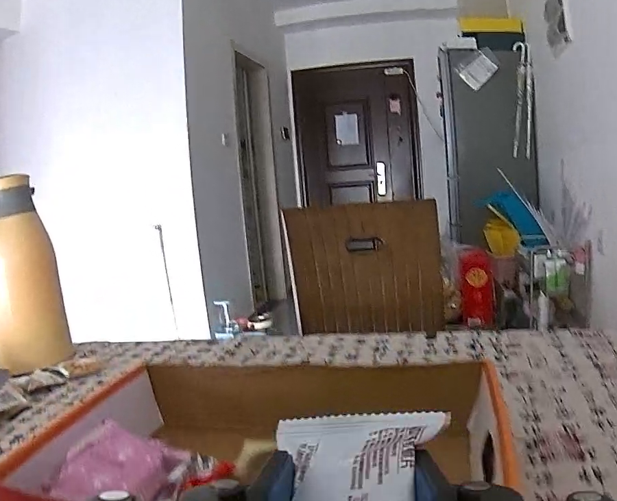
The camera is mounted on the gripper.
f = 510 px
Operator: Give the range difference of the pink packet seen at (116,458) relative to the flat white sachet seen at (363,499).
a) 0.19 m b) 0.28 m
Robot: a)
Operator: I want to know how far the point at (295,84) is from the camera.
a) 4.87 m b) 3.08 m c) 1.94 m
Robot: a)
Operator: distance from camera to the point at (169,424)?
a) 0.48 m b) 0.26 m c) 1.66 m d) 0.89 m
Robot: a)
Operator: Say how far the flat white sachet seen at (363,499) is from the point at (219,306).
a) 6.24 m b) 25.85 m c) 12.70 m d) 3.06 m
Robot: d)
